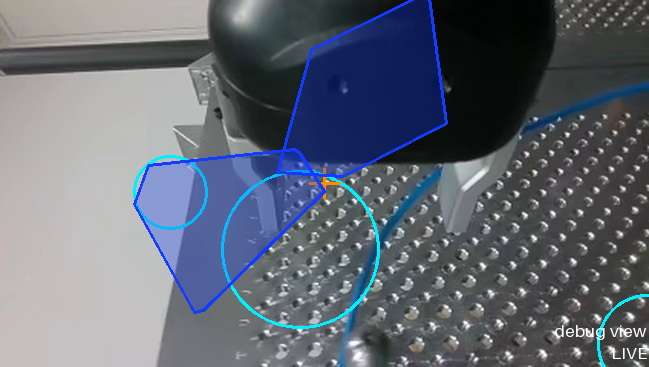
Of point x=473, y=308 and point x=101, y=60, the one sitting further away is point x=101, y=60.
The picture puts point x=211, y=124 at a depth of four hundred three millimetres.
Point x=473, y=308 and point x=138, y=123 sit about three hundred forty-seven millimetres from each other.
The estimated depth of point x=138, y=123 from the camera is four hundred fifty millimetres.
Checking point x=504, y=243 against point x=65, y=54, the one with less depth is point x=504, y=243.
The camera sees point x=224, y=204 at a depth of three hundred forty-seven millimetres.
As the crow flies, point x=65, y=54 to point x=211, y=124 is two hundred fifty-one millimetres.
